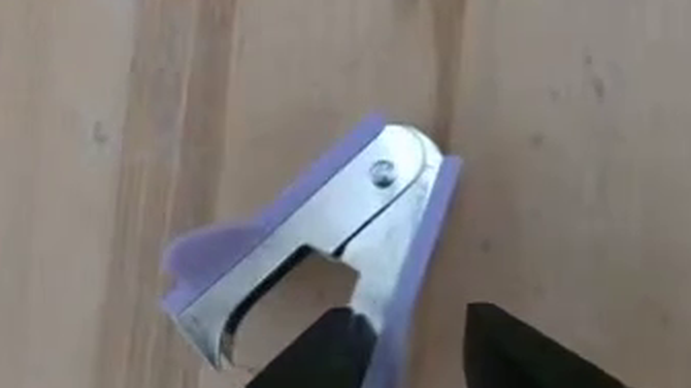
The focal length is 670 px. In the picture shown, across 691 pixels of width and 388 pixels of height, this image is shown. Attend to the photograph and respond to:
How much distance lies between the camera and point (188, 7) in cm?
14.1

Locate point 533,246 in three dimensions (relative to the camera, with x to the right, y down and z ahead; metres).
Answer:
(0.034, 0.010, 0.120)

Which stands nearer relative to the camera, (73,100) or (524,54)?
(524,54)

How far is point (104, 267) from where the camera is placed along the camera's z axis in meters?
0.146

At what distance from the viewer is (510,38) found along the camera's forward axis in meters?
0.122

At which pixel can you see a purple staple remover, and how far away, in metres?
[345,195], 0.117 metres

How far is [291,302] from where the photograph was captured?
0.129 metres

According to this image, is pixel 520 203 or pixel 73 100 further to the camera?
pixel 73 100

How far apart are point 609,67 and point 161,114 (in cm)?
8.9

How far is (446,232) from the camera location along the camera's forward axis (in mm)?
125

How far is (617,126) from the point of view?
11.7 centimetres

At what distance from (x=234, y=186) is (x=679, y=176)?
0.084m

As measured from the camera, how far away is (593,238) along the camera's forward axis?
0.118m

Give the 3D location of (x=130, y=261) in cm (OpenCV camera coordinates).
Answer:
(-4.7, 1.5, 14.4)

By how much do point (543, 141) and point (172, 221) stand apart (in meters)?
0.077

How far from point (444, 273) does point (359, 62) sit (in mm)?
44

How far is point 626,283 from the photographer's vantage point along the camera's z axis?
0.116m
